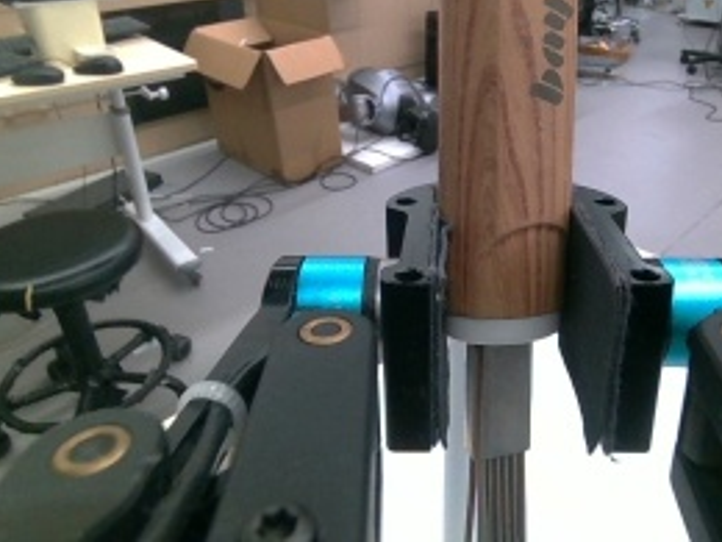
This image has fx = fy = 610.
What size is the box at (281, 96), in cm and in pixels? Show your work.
Real size ≈ 70.7 cm
Edge pixels: (252, 18), (310, 175)
Apparent size = √((310 - 252)² + (175 - 18)²) = 167 px
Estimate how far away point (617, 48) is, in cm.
413.7
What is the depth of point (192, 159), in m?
2.542
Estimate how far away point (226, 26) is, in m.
2.387
